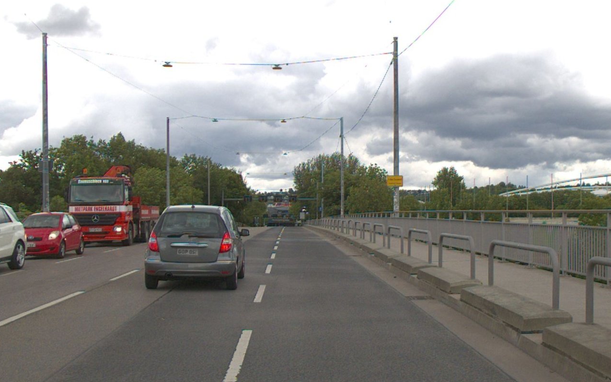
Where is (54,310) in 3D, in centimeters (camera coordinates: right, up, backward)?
(-382, -174, -1188)

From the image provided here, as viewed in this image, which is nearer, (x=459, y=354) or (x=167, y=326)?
(x=459, y=354)

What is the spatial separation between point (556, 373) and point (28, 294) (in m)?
10.5

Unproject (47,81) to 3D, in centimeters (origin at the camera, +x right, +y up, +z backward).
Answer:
(-1441, 582, -4379)

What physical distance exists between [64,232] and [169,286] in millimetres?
13145

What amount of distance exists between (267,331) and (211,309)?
97.8 inches

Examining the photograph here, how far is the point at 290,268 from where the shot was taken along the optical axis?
21.4 m

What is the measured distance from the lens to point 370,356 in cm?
845

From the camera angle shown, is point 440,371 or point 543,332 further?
point 543,332

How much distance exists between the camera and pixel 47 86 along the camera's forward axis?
144 feet

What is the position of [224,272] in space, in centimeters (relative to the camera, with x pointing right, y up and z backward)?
(-145, -140, -1391)

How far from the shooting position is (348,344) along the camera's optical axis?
30.1 feet

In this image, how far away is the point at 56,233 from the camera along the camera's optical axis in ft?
84.9

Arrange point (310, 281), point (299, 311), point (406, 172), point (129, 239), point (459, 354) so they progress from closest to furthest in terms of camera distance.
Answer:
1. point (459, 354)
2. point (299, 311)
3. point (310, 281)
4. point (129, 239)
5. point (406, 172)

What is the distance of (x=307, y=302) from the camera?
1330 centimetres

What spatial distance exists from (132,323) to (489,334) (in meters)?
4.84

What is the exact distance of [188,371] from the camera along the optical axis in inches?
299

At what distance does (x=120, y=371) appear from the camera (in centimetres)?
750

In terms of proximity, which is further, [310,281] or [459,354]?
[310,281]

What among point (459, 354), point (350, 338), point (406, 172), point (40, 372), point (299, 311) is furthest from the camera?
point (406, 172)

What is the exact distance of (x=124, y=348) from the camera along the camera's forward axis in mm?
8764

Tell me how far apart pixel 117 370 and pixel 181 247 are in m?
6.27

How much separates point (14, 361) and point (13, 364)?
16 centimetres
